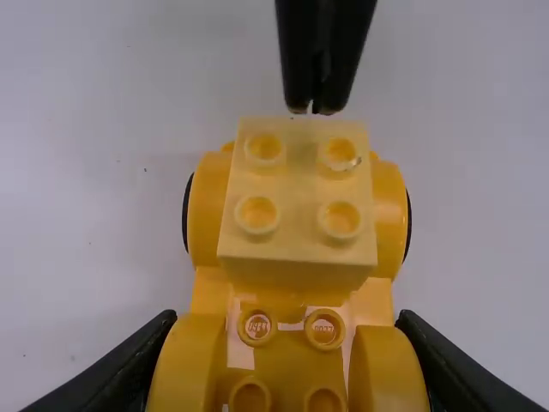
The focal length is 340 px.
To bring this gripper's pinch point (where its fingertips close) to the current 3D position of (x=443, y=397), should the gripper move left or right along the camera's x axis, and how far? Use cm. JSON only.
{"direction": "right", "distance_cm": 3.1}

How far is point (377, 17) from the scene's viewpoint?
0.153 meters

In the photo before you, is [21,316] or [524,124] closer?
[21,316]

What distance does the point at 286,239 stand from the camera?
6.9 cm

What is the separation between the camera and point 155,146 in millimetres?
124

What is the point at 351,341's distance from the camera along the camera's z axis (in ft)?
0.269

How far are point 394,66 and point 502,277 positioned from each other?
9.3 cm

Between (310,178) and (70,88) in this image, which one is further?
(70,88)

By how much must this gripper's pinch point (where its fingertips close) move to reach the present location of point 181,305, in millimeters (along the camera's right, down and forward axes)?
(-31, -5, 7)

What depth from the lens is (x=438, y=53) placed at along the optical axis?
0.475 ft

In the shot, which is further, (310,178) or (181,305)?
(181,305)

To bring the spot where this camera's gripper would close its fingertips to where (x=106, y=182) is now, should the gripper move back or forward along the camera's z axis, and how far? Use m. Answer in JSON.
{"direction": "forward", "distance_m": 0.023}

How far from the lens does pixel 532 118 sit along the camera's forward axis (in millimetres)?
132

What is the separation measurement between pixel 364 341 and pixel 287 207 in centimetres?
3.5

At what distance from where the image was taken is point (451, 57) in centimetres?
14.4

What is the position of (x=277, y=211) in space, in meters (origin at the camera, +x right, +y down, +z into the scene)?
(-0.001, 0.000, 0.069)

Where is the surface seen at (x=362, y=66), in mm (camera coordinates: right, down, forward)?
(34, -60, 141)

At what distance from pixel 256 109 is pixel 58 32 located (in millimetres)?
98

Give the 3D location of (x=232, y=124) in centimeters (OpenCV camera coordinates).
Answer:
(-1.9, -3.2, 12.8)

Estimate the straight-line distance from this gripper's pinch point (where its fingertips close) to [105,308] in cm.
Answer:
5.5

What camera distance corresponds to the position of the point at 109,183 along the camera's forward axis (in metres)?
0.117

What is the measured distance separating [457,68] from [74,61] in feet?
0.534

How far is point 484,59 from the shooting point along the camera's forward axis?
5.67 inches

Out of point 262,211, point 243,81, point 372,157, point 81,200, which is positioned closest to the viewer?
point 262,211

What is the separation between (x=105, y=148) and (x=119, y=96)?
0.081 ft

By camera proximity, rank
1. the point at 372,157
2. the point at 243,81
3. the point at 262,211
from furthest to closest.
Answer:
the point at 243,81 → the point at 372,157 → the point at 262,211

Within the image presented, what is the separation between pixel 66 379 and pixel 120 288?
0.027 meters
